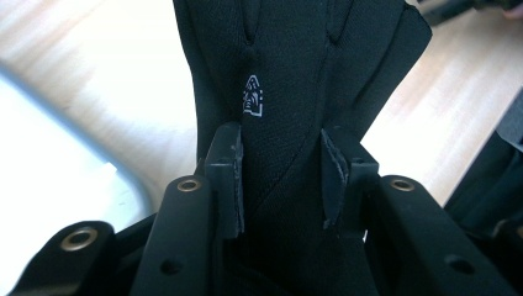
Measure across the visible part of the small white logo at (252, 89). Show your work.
Actual span ~ 1.3 cm
Edges: (252, 75), (252, 115)
Span in pixels = 115 - 75 = 40 px
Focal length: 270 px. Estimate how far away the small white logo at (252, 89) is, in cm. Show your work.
Distance from the camera = focal length * actual span / span in pixels = 270 * 1.3 / 40 = 8.8 cm
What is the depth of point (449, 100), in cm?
29.3
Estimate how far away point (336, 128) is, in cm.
9.8
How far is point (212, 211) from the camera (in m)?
0.067
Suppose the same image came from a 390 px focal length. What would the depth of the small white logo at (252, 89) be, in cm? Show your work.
Distance from the camera = focal length * actual span / span in pixels = 390 * 1.3 / 40 = 12.7 cm
